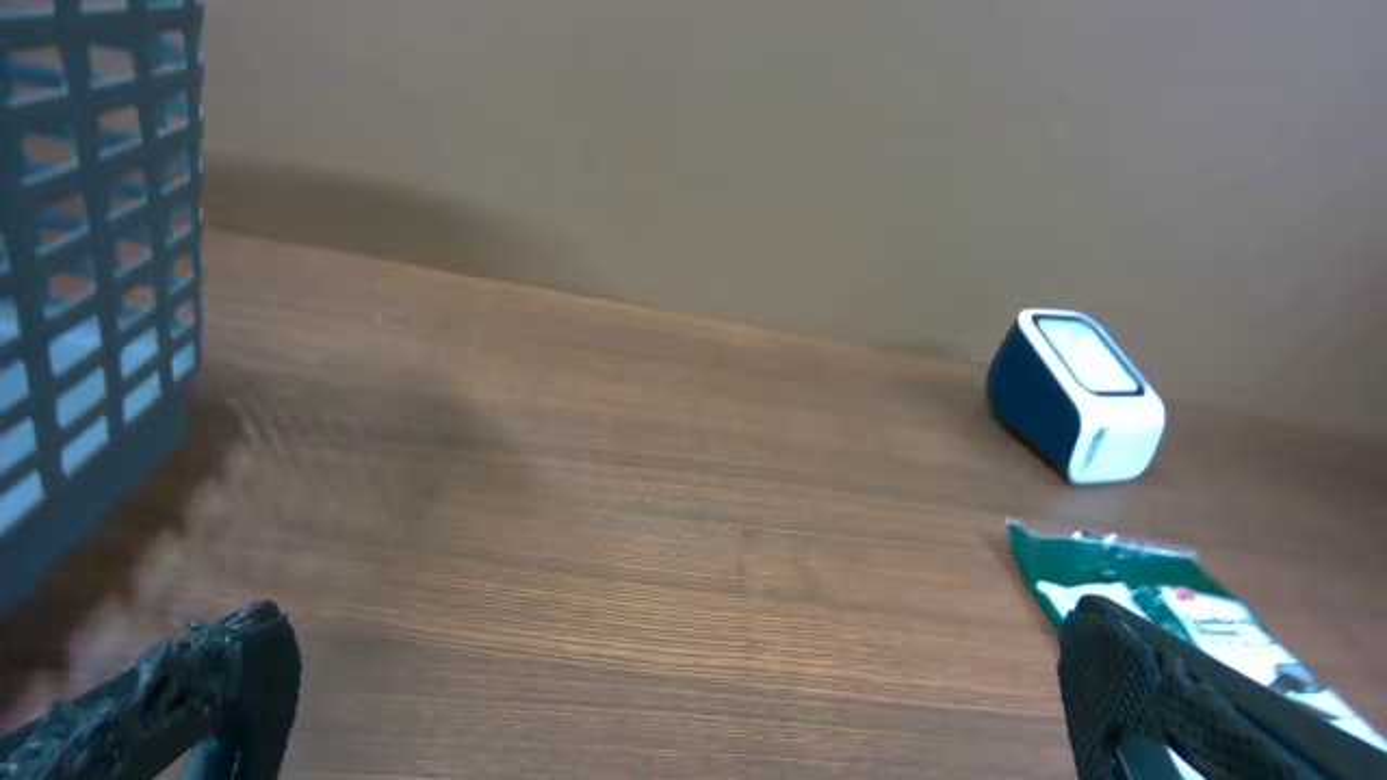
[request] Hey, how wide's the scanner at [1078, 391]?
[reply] approx. 13.9 cm
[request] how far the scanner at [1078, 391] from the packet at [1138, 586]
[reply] approx. 14.9 cm
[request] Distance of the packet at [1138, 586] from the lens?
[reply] approx. 40.1 cm
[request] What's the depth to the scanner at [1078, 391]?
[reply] approx. 49.8 cm
